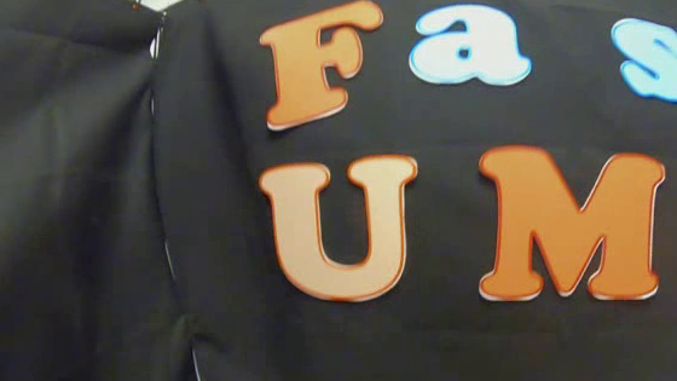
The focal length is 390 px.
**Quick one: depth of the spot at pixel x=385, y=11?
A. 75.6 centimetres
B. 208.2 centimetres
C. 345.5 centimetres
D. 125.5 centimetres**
A.

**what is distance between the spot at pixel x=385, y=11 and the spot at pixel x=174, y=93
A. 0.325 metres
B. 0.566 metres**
B.

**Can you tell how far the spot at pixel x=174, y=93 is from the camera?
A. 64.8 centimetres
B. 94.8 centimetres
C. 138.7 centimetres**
B.

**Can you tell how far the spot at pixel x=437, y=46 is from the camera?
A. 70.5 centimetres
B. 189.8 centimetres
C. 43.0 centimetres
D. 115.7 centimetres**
A.

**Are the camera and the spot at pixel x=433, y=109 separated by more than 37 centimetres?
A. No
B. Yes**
B.

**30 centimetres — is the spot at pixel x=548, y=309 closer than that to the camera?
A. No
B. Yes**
A.

